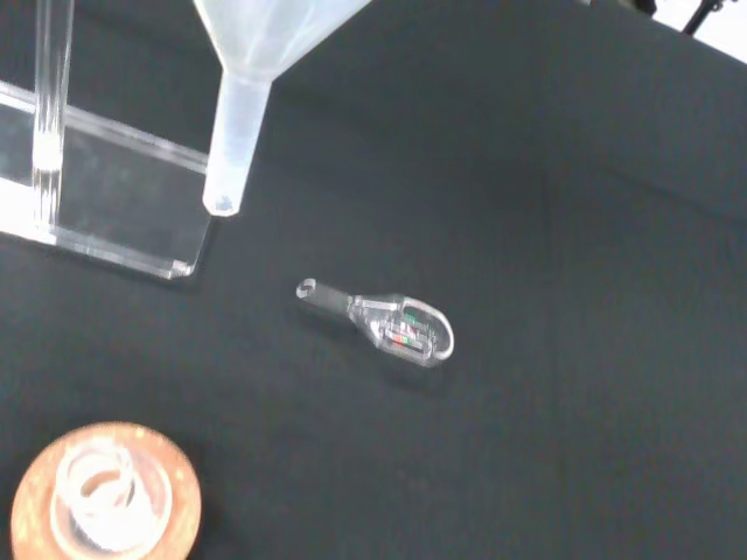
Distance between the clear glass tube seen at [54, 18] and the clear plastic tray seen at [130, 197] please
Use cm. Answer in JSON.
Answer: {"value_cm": 12.5}
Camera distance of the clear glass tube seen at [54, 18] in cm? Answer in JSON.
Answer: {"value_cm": 34.9}
